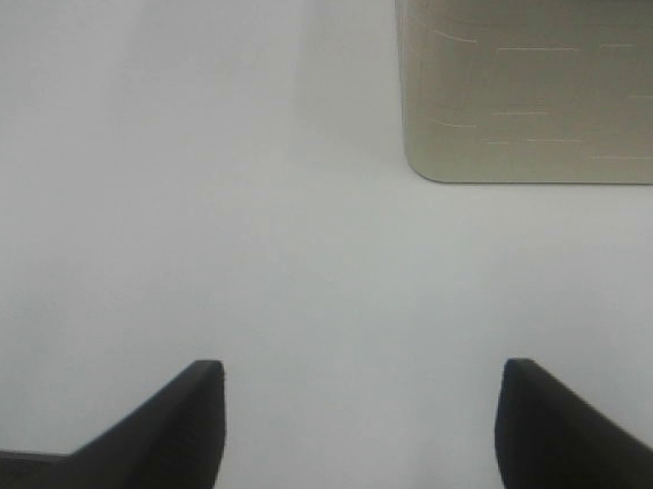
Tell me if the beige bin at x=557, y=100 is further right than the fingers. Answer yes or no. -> yes
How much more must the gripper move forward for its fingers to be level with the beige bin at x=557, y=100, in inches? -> about 9.8 in
